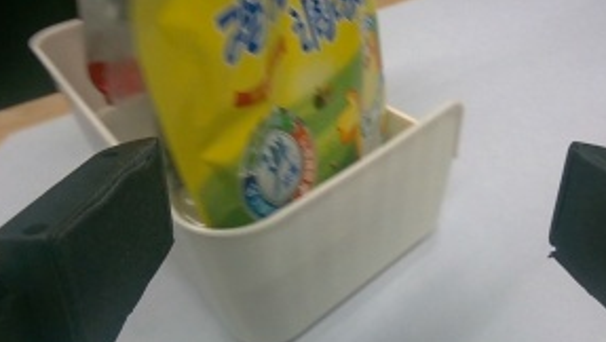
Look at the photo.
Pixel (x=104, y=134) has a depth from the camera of 0.20 metres.
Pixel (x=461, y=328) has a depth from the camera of 0.20 metres.
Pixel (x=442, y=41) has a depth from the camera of 0.45 metres.
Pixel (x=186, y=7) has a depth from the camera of 0.13 metres.
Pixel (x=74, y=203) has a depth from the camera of 0.07 metres.
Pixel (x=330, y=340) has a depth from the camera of 0.21 metres.
